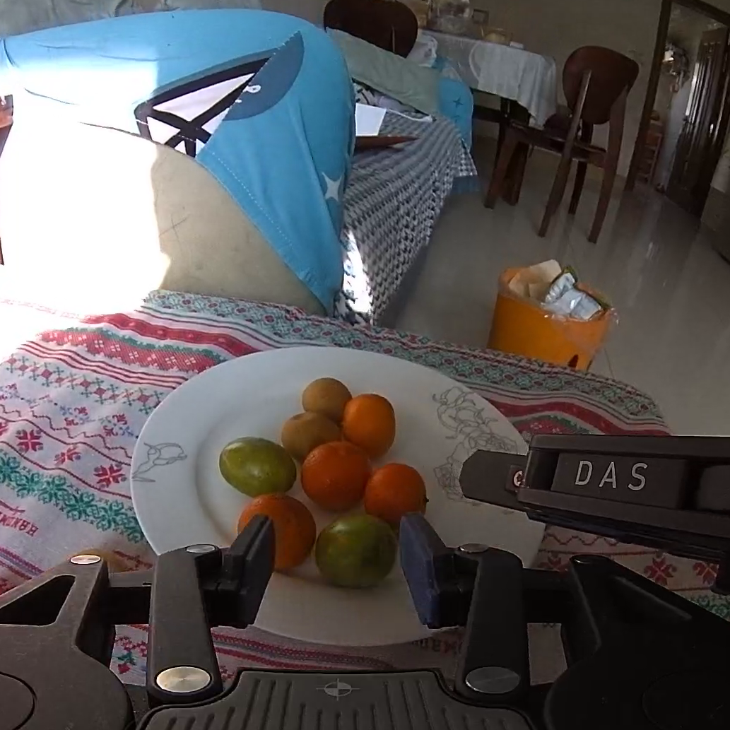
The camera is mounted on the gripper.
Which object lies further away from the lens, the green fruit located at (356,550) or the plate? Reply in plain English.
The plate sits farther back.
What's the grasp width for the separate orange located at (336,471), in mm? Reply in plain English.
Close to 30 mm.
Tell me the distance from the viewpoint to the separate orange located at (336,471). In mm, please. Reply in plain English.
Estimated at 236 mm.
